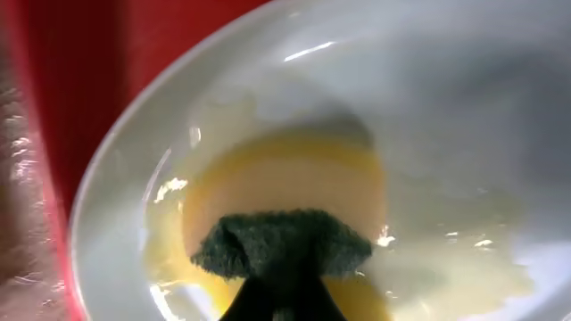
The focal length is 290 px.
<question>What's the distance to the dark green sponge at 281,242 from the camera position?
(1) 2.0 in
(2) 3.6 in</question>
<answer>(2) 3.6 in</answer>
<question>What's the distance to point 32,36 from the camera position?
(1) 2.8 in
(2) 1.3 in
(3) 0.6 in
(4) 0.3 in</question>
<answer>(1) 2.8 in</answer>
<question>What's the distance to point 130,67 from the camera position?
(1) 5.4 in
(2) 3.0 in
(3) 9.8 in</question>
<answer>(2) 3.0 in</answer>
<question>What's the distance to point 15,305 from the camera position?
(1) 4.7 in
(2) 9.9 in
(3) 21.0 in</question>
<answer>(1) 4.7 in</answer>
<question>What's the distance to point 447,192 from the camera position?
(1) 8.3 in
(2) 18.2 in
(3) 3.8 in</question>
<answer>(3) 3.8 in</answer>
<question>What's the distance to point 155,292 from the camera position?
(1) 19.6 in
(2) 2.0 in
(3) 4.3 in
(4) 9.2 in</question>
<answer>(3) 4.3 in</answer>
